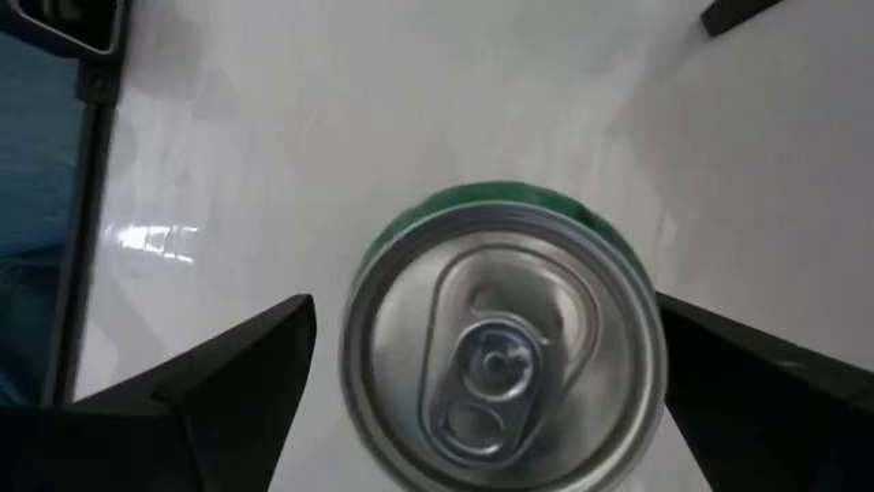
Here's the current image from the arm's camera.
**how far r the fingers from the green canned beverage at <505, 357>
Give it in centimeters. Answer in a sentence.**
From the end effector fingertips to the green canned beverage at <505, 357> it is 3.0 cm.

